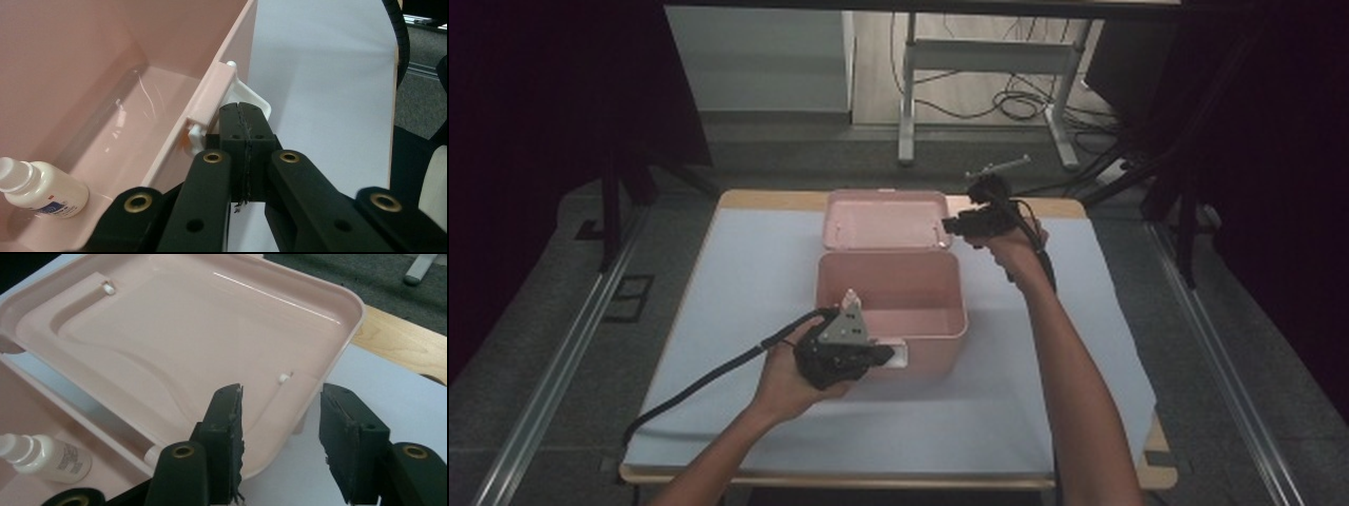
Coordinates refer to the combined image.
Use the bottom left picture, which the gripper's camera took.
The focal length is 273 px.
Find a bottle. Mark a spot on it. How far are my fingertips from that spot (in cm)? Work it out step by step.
Where the fingertips would meet: at (280, 406), depth ~ 11.2 cm
Bottle: at (44, 457), depth ~ 20.2 cm
Forward = object depth - fingertip depth = 20.2 - 11.2 = 9.0 cm
Right of the fingertips ~ -16.9 cm
Down from the fingertips ~ 4.4 cm
Straight-line distance = sqrt(forward**2 + right**2 + down**2) = sqrt(9.0**2 + (-16.9)**2 + 4.4**2) = 19.6 cm
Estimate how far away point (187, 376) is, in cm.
17.4
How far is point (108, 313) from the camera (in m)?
0.21
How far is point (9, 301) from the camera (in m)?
0.19
